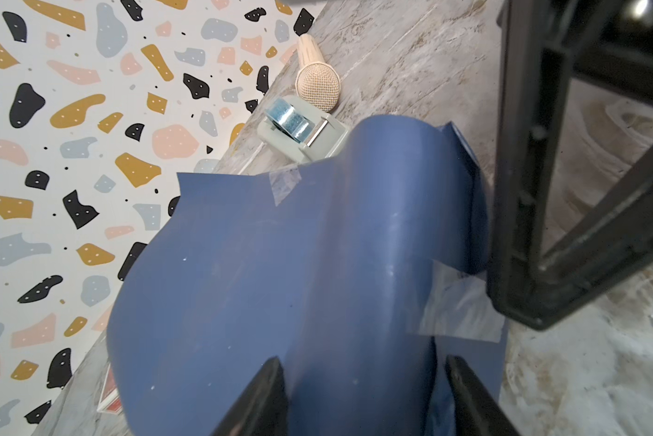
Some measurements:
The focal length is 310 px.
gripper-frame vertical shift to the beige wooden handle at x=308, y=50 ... Up: 6.9 centimeters.
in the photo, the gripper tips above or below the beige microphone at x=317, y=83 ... Below.
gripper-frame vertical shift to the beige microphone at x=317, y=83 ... Up: 4.4 centimeters.
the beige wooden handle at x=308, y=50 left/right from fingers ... Left: 7.5 centimeters.
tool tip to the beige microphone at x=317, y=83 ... 29.0 centimeters.
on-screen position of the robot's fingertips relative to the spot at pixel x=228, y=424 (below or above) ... Above.
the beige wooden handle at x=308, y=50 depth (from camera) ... 41.5 centimeters.
